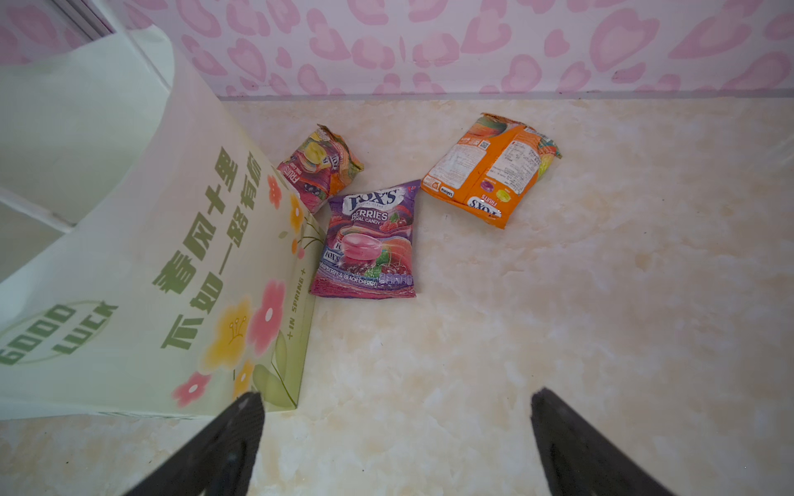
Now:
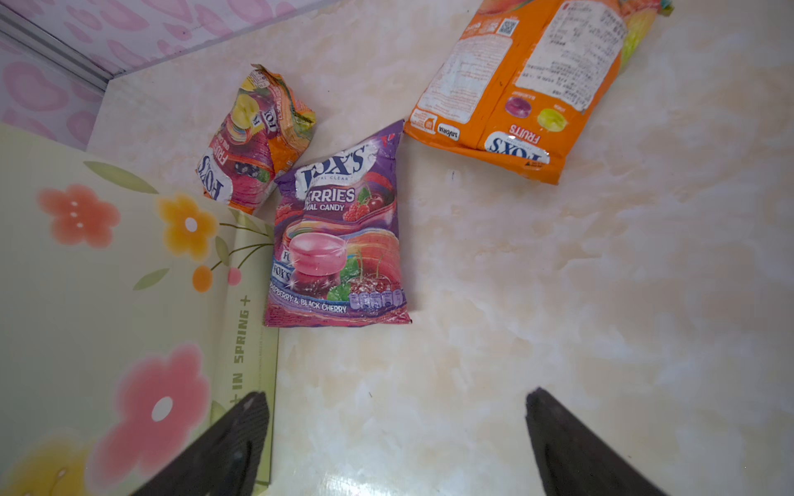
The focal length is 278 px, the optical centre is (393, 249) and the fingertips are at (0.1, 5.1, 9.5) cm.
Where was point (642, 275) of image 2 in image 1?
[544, 282]
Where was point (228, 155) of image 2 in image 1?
[299, 177]
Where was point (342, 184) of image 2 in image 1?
[379, 209]
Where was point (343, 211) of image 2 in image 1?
[379, 224]
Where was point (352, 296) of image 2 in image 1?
[382, 275]
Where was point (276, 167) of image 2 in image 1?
[330, 191]
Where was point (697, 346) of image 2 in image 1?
[567, 319]
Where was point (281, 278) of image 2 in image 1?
[332, 260]
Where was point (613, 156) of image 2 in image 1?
[533, 221]
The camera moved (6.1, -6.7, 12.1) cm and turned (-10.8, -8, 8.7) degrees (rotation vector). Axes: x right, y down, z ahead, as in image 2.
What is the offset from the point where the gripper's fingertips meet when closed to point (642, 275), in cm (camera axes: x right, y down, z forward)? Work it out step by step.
In image 1: (544, 282)
Lens distortion: small
Without the rotation = (544, 282) rotated by (10.8, 8, -8.7) degrees = (599, 202)
Disparity in y = 202 - 275 = -73 px
Pixels from centre = 202 - 249 = -47 px
Depth = (focal length * move down - pixels from centre * move ahead) / disparity = (278 * (-6.7) - (-47) * 12.1) / (-73) = (-1862.6 - (-568.7)) / (-73) = -1293.9 / (-73) = 17.7 cm
Right of the camera: about 15.9 cm
Down from the camera: about 1.5 cm
From the fingertips = (right, down, depth) - fingertips = (15.9, 1.5, 17.7) - (0.1, 5.1, 9.5) = (15.8, -3.6, 8.2) cm
If I closed now, would that point be between the fingertips? no
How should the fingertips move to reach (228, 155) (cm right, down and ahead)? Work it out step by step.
In image 1: (299, 177)
Lens distortion: small
Without the rotation = (299, 177) rotated by (10.8, 8, -8.7) degrees = (322, 135)
Disparity in x = 322 - 228 = 94 px
Pixels from centre = 322 - 393 = -71 px
Depth = (focal length * move right - pixels from centre * move ahead) / disparity = (278 * 6.1 - (-71) * 12.1) / 94 = (1695.8 - (-859.1)) / 94 = 2554.9 / 94 = 27.2 cm
Right of the camera: about -16.2 cm
Down from the camera: about -8.6 cm
From the fingertips = (right, down, depth) - fingertips = (-16.2, -8.6, 27.2) - (0.1, 5.1, 9.5) = (-16.3, -13.7, 17.7) cm
If I closed now, would that point be between the fingertips? no
